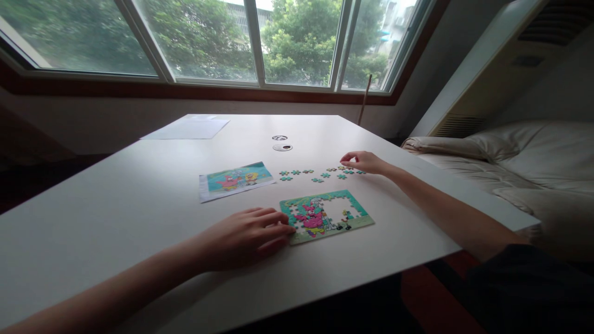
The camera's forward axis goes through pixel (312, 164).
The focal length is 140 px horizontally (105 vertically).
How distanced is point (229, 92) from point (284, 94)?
1.536 feet

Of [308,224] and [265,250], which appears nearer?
[265,250]

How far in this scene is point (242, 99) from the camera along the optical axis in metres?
1.294

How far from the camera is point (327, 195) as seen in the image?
305mm

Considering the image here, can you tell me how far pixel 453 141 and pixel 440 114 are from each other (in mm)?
425

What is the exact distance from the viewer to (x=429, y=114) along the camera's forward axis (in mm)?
1592

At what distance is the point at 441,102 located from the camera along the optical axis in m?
1.486

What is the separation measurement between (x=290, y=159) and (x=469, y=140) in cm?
175.8

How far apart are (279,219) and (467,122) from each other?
7.624 ft

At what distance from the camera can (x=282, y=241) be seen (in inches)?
8.18

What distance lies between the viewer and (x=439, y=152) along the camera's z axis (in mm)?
1312

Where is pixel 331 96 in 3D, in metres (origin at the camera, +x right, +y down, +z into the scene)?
(0.199, -0.949, 1.506)

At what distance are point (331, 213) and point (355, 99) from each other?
176.2 cm

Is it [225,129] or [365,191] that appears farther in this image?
[225,129]

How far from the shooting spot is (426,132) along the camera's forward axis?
5.263ft

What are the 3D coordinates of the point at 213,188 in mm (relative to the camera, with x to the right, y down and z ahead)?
(-214, 69, 308)

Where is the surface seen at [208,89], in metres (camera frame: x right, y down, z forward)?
(-0.843, -0.811, 1.161)

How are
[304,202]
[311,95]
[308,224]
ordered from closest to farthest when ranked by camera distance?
1. [308,224]
2. [304,202]
3. [311,95]

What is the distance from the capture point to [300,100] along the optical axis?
143.5 cm

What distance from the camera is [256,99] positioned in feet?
4.353

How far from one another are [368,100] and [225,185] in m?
1.886

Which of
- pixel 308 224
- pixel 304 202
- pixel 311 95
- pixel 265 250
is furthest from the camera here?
pixel 311 95

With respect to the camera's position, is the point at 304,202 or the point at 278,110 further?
the point at 278,110
